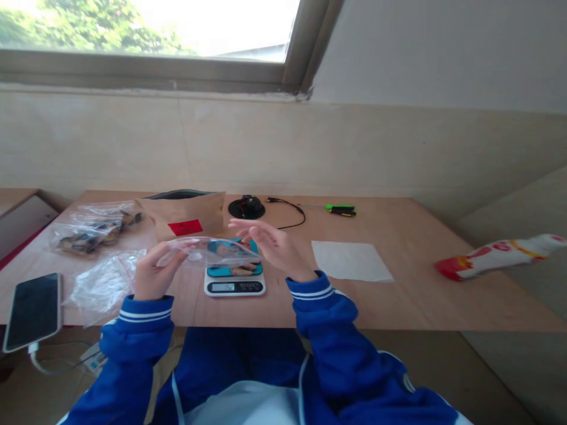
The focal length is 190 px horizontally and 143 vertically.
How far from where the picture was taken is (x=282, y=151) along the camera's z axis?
1.882 ft

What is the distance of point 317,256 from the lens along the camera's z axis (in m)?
0.544

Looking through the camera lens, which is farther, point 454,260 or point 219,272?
point 454,260

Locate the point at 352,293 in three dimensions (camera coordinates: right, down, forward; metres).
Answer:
(0.145, 0.243, 0.481)

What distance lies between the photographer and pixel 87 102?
34.7 centimetres

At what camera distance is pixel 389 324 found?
17.32 inches

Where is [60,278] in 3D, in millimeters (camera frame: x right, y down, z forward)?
(-476, 194, 294)

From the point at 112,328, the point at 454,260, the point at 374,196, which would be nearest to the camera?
the point at 112,328

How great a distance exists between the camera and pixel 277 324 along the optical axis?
382mm

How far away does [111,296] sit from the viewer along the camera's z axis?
0.301 meters

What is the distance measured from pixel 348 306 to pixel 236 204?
460mm

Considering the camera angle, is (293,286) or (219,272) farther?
(219,272)

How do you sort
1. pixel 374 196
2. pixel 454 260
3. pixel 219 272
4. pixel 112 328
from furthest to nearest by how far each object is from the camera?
pixel 374 196
pixel 454 260
pixel 219 272
pixel 112 328

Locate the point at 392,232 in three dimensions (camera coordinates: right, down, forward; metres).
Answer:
(0.313, 0.080, 0.683)

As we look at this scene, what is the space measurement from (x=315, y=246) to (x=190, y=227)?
0.349 m

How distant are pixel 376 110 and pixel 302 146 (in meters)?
0.196

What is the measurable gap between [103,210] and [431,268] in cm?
90.1

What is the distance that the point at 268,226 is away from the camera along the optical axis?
0.286 metres

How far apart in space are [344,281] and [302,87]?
0.605m

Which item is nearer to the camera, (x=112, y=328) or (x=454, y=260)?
(x=112, y=328)

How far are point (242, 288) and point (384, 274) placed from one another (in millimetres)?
358

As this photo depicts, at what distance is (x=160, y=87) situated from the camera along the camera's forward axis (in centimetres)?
36.7

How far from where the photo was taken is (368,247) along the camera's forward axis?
61.1 centimetres
